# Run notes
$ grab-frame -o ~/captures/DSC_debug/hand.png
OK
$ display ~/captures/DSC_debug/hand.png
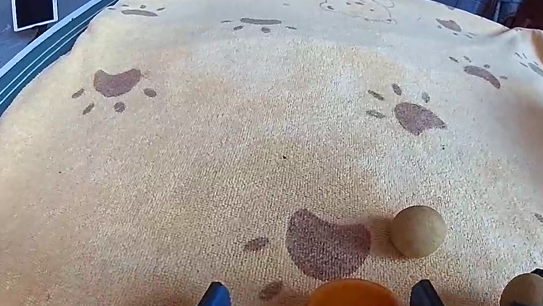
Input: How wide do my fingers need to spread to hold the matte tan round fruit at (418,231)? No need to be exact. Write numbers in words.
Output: Twenty-nine millimetres
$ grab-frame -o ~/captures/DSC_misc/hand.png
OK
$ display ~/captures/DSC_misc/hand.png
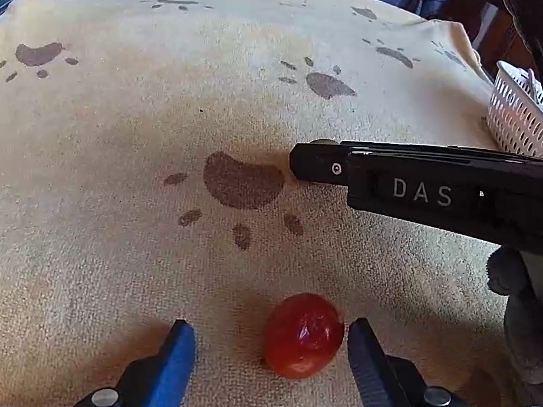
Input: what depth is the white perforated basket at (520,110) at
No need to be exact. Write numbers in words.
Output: Two hundred fifty-seven millimetres
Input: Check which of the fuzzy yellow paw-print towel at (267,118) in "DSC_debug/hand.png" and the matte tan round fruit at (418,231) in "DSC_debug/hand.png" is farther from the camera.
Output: The fuzzy yellow paw-print towel
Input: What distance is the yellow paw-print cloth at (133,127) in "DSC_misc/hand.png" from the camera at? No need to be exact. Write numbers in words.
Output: One hundred eighty-nine millimetres
